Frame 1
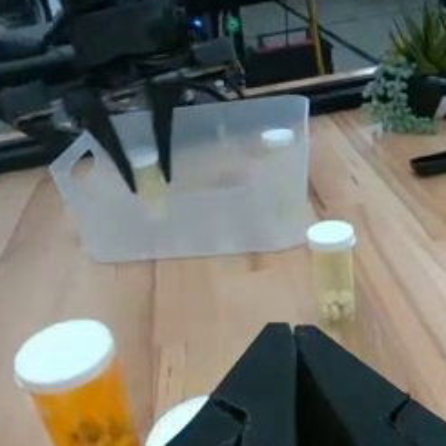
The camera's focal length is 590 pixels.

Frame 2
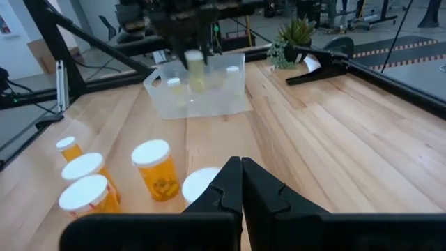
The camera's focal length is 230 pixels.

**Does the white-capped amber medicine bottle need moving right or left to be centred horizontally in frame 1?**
Left.

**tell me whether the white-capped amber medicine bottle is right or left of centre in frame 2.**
Left.

